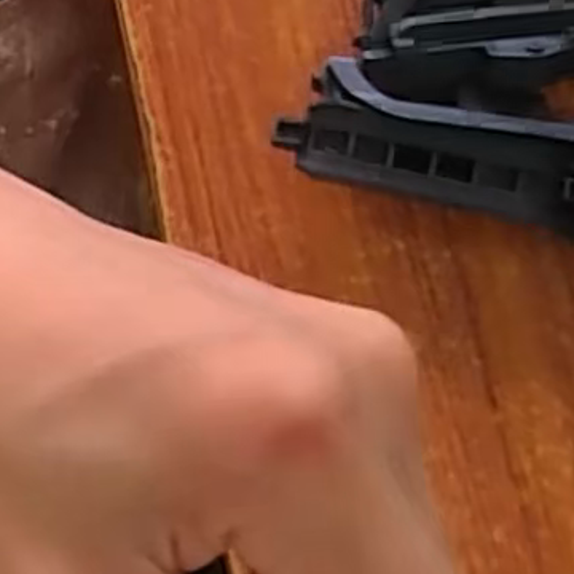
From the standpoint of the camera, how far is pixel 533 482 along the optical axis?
230mm

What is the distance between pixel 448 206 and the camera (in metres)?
0.24

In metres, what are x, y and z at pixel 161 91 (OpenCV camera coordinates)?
(-0.031, -0.048, 0.251)

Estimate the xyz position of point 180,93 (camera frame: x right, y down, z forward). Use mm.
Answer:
(-26, -47, 250)

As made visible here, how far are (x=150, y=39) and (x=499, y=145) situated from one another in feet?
0.29

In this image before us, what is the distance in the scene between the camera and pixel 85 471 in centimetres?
13.5

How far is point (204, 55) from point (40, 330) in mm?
125

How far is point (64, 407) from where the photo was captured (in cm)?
13.6

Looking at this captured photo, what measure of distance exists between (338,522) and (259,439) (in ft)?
0.05

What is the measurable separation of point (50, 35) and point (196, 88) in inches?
3.38

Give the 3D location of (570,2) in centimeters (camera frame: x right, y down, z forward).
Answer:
(6.5, -6.5, 23.8)

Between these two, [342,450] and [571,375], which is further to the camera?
[571,375]

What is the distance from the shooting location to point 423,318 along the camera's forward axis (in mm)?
235

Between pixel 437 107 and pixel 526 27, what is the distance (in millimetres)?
29

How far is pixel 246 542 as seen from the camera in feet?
0.44

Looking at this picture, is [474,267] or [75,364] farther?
[474,267]

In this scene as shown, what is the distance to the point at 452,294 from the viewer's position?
9.28 inches

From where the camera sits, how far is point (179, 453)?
131 millimetres

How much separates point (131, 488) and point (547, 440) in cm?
12.4

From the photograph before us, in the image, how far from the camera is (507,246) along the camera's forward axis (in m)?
0.24

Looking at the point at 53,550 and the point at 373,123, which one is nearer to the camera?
the point at 53,550
